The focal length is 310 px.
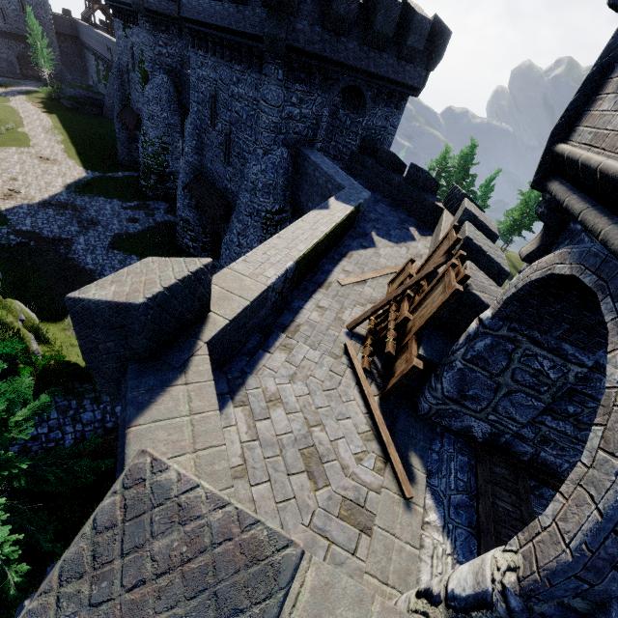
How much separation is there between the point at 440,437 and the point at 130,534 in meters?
4.98

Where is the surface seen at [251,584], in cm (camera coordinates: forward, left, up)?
(191, 35, -170)

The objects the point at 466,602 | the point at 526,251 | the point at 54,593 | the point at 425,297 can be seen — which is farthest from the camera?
the point at 425,297

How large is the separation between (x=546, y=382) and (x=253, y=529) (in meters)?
4.44

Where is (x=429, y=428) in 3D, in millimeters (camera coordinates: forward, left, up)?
(5465, -2126, -2109)

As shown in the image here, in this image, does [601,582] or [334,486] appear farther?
[334,486]

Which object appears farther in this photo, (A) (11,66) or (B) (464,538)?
(A) (11,66)

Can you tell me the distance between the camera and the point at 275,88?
14.1m

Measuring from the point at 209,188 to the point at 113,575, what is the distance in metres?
21.6

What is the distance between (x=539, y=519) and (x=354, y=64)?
18.6 meters

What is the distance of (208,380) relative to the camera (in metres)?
4.00

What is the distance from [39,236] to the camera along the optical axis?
864 inches

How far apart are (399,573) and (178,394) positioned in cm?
343

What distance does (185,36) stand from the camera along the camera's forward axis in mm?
26328

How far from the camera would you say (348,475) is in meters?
4.51

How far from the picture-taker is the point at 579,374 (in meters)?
4.17

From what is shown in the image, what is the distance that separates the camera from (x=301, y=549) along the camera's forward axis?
2.02m

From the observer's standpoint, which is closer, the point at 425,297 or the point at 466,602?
the point at 466,602

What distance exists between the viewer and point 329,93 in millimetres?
15695

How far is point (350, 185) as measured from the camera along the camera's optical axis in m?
12.7

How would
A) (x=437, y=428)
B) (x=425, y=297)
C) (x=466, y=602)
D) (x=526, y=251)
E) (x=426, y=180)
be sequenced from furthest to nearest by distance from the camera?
1. (x=426, y=180)
2. (x=425, y=297)
3. (x=437, y=428)
4. (x=526, y=251)
5. (x=466, y=602)

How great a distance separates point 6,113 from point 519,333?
58.6 metres

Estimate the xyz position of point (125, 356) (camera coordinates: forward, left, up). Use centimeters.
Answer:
(403, 240, -62)
